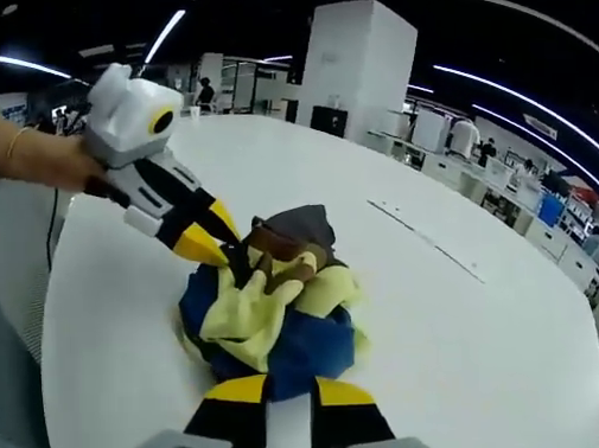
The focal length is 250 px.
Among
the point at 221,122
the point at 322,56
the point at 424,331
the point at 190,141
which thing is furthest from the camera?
the point at 322,56

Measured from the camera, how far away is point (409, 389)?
16.6cm

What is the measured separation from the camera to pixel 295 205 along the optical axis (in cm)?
43.9

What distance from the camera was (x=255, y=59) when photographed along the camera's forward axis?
5.671 metres

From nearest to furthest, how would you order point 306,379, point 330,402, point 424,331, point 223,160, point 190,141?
point 330,402 < point 306,379 < point 424,331 < point 223,160 < point 190,141

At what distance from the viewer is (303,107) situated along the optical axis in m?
3.163

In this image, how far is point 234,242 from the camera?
0.759 ft

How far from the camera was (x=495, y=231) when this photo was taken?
0.596 m

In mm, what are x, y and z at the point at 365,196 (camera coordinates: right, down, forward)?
(151, -66, 555)

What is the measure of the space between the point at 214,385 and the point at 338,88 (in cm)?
313.2

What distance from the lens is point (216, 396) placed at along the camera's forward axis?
75mm

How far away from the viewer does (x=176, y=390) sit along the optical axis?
134 millimetres

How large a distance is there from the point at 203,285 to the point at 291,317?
0.092 meters

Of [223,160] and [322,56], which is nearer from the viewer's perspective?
[223,160]

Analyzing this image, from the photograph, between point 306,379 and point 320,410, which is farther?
point 306,379

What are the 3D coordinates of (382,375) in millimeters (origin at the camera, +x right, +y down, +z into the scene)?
(74, 127, 177)

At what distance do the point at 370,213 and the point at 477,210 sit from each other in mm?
578

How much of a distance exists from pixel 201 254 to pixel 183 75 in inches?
269.72

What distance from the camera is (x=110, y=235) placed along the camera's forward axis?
10.88 inches

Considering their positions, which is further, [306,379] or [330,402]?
[306,379]

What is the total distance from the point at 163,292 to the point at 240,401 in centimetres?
18.2

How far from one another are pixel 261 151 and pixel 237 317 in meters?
0.695

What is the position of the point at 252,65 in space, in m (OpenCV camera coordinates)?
(-1.178, -4.348, 5.694)
